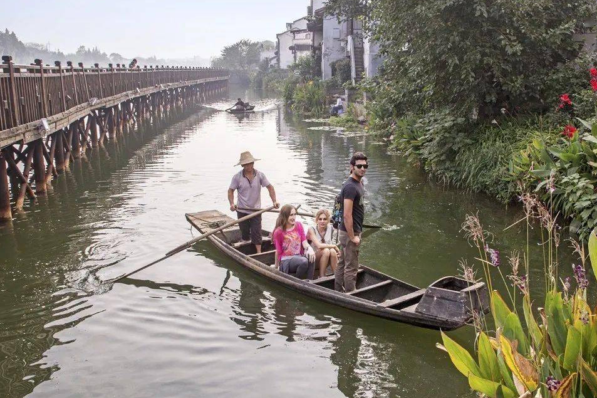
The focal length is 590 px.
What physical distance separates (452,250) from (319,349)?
4.32 metres

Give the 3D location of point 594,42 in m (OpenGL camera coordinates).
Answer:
(7.55, 4.00, -15.10)

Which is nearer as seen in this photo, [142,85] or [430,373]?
[430,373]

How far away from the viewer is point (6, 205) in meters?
12.8

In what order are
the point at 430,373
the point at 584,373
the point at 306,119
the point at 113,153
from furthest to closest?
the point at 306,119
the point at 113,153
the point at 430,373
the point at 584,373

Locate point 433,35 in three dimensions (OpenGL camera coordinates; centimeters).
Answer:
(318, 384, -1388)

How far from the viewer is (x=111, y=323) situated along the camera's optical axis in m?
7.95

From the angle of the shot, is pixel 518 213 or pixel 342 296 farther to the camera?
pixel 518 213

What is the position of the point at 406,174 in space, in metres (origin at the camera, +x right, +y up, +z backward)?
(3.14, 0.71, -17.11)

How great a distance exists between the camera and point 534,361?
3.93 m

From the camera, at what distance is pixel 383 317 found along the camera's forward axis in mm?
7304

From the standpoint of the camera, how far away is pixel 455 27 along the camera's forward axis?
13618 millimetres

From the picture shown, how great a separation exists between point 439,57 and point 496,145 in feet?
8.30

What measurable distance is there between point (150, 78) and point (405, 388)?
35.6 meters

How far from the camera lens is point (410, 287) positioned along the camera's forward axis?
7809mm

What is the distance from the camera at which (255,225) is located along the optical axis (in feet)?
33.5

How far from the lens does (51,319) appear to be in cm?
803

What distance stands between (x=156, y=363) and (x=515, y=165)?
28.3 ft

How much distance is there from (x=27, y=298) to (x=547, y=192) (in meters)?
8.69

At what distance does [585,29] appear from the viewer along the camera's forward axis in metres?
14.7

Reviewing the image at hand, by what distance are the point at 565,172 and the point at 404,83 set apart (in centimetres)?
697

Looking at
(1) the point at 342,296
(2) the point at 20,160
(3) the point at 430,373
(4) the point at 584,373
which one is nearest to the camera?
(4) the point at 584,373

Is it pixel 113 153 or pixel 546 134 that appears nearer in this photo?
pixel 546 134
